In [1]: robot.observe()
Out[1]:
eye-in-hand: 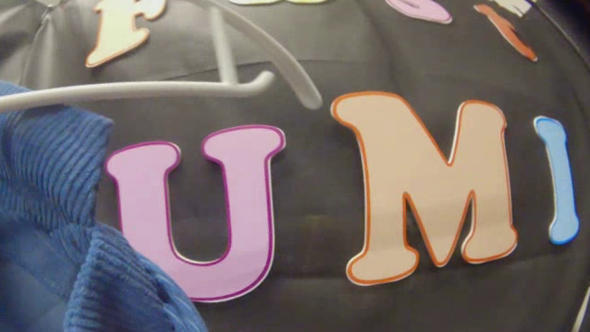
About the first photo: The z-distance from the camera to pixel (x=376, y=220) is 14.5 in.
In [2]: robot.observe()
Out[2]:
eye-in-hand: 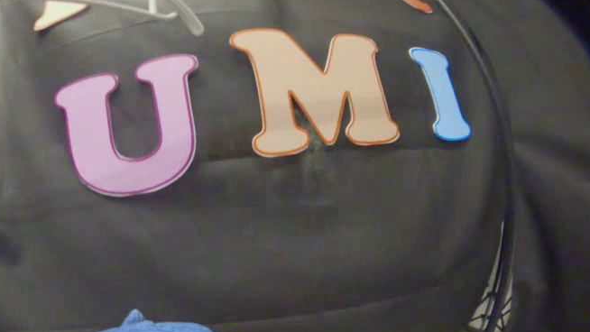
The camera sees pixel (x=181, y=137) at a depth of 18.8 in.
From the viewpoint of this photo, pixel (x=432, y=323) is 23.0 in away.
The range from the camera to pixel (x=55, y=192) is 15.1 in.
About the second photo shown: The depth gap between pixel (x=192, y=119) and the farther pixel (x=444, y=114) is 6.6 in.
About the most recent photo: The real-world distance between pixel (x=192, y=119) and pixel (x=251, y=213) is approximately 8.5 in.
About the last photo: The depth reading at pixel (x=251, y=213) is 19.1 in.
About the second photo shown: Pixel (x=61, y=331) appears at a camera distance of 12.1 in.
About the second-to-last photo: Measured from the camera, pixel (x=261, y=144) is 15.6 in away.
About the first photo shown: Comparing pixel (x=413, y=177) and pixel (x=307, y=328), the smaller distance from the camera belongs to pixel (x=307, y=328).
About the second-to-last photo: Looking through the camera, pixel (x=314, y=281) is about 13.8 in away.
